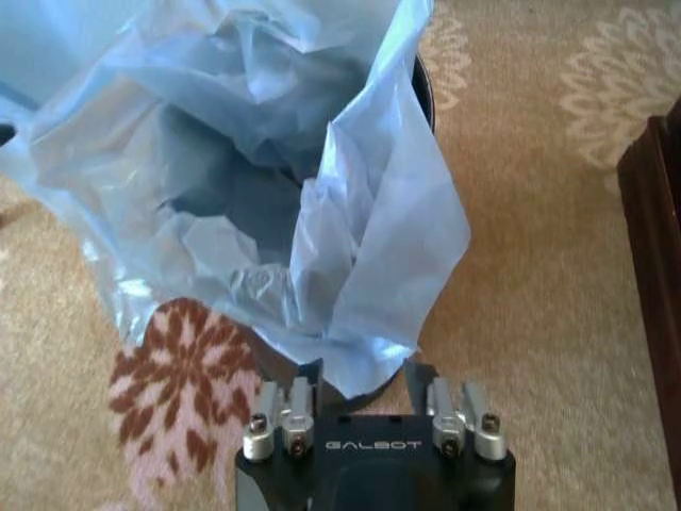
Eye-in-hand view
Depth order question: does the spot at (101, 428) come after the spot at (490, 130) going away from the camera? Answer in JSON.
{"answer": false}
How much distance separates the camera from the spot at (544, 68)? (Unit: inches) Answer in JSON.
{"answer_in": 24.2}
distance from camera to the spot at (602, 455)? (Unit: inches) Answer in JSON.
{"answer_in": 14.9}
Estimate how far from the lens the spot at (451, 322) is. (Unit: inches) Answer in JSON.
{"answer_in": 18.0}
